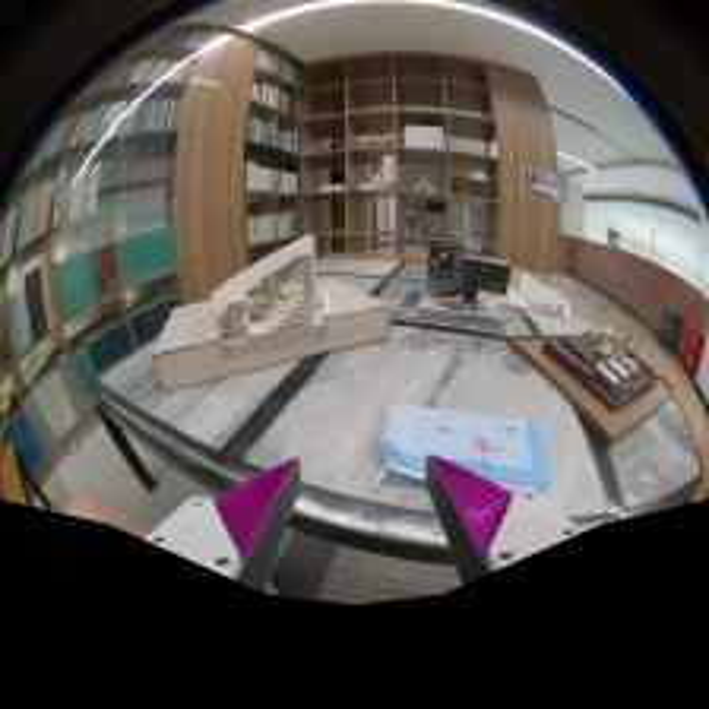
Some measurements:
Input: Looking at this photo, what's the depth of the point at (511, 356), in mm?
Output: Somewhere near 616 mm.
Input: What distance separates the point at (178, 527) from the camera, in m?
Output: Roughly 0.071 m.
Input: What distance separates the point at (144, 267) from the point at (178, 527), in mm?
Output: ~1741 mm
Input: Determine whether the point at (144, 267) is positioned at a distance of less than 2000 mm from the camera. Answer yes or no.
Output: Yes.
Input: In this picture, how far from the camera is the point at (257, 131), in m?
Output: It's about 1.787 m away.
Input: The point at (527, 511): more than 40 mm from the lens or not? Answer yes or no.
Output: Yes.
